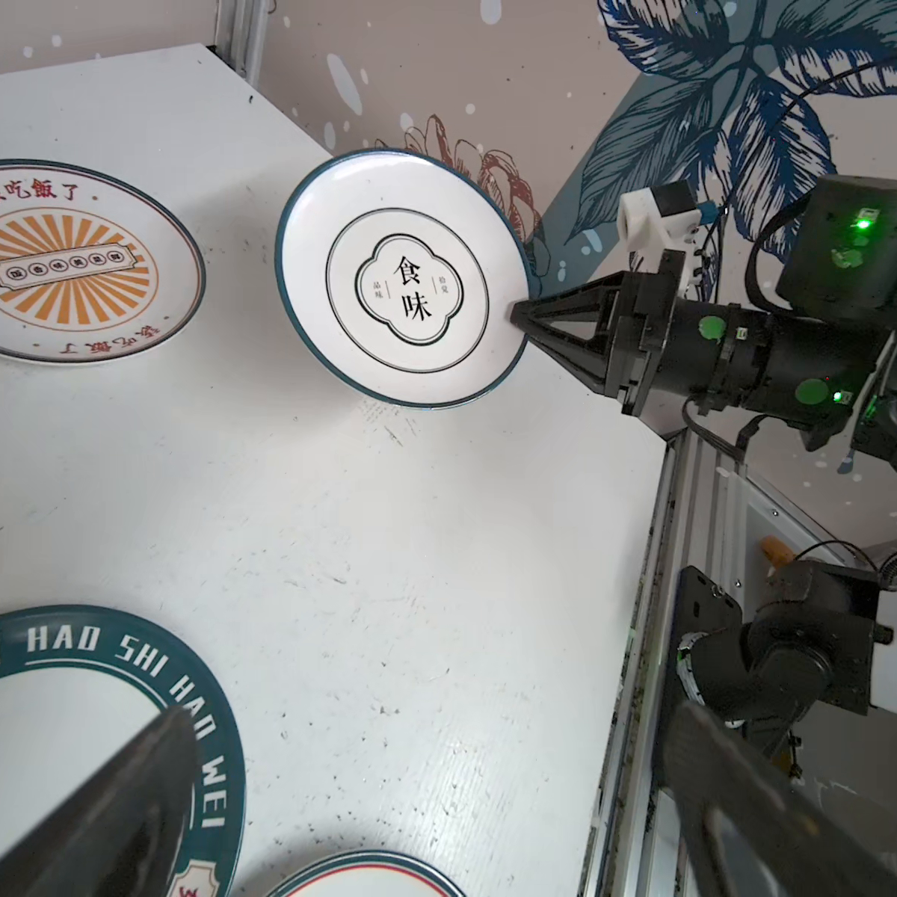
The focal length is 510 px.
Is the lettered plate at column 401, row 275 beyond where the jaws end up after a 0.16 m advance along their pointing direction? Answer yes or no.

yes

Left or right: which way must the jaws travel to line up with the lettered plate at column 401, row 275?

left

